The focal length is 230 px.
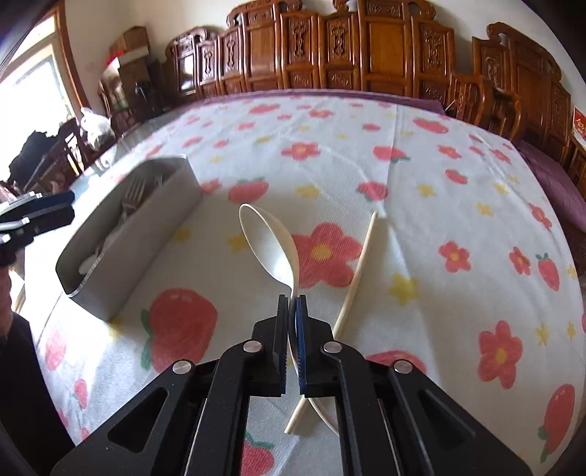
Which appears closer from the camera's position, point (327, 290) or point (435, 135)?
point (327, 290)

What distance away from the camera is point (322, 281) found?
170 mm

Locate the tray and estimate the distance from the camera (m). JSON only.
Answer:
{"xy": [147, 234], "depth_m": 0.195}

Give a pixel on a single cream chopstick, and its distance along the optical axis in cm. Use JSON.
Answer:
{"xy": [357, 271], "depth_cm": 17.0}

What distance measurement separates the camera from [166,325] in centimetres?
16.1

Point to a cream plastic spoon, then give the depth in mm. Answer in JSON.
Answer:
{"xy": [269, 244], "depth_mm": 152}

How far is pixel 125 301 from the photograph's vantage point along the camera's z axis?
17.9 cm

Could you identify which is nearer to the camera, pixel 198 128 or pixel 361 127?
pixel 361 127

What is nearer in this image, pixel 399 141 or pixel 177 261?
pixel 177 261

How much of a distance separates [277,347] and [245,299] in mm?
94

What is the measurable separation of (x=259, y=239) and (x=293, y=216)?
0.070 metres

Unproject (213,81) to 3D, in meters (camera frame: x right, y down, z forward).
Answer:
(-0.544, -1.154, 1.191)

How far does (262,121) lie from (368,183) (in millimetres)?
294

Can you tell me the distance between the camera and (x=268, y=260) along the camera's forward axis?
0.521ft

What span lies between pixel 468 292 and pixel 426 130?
33.5 centimetres

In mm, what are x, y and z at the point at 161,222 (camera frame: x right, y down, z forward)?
(-138, -26, 210)

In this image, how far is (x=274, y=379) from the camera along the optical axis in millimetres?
66

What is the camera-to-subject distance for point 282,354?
0.253 feet

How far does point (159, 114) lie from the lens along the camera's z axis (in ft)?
4.436

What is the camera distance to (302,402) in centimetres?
11.5
